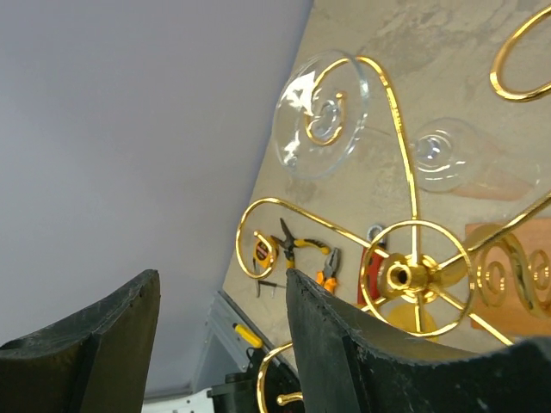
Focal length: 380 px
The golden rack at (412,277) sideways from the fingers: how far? The off-center distance of the golden rack at (412,277) from the gripper centerline is 8.9 centimeters right.
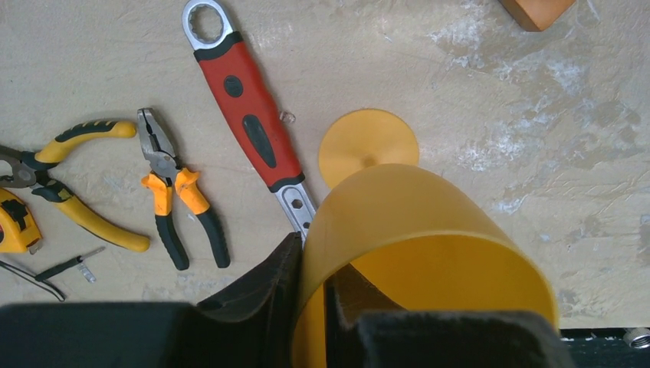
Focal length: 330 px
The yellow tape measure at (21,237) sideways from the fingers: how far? The off-center distance of the yellow tape measure at (21,237) from the gripper centerline is 25.1 centimeters left.
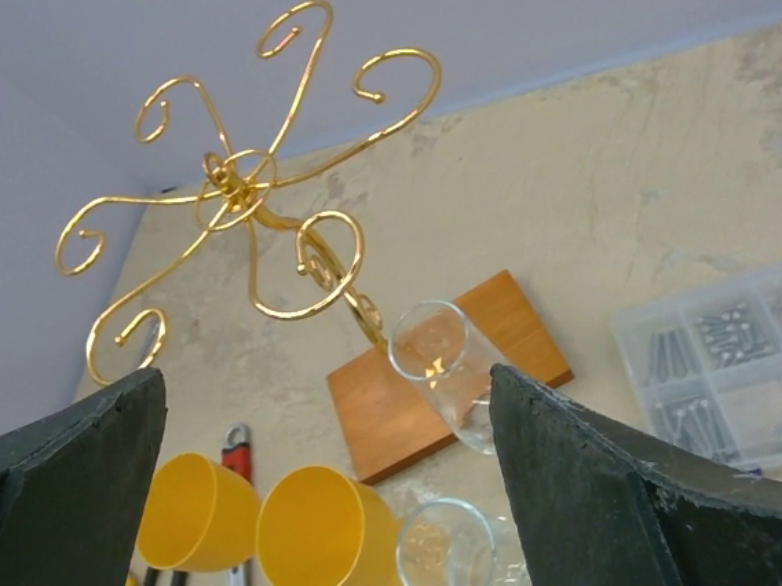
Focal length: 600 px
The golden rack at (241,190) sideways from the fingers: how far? The off-center distance of the golden rack at (241,190) from the gripper centerline is 4.8 centimeters left.
